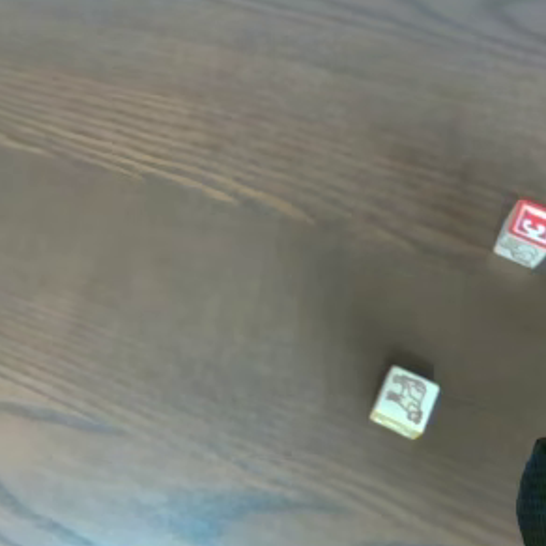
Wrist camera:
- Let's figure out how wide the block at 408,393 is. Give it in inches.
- 1.2in
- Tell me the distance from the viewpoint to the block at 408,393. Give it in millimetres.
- 362mm
